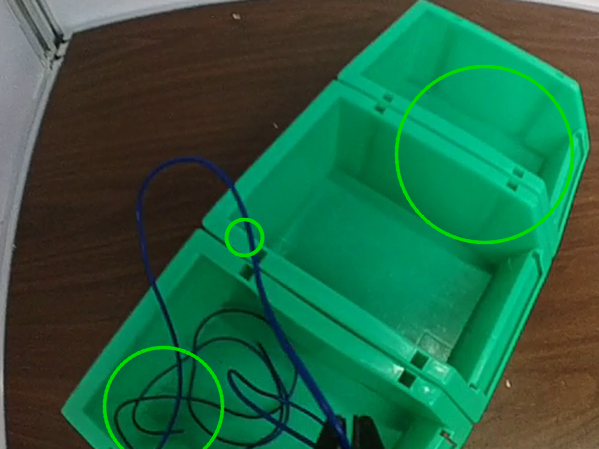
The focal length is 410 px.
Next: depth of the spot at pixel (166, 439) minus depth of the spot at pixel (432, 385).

2.2 inches

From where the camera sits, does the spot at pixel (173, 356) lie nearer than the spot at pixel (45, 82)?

yes

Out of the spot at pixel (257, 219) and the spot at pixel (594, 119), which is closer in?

the spot at pixel (257, 219)

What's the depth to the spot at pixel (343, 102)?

9.3 inches

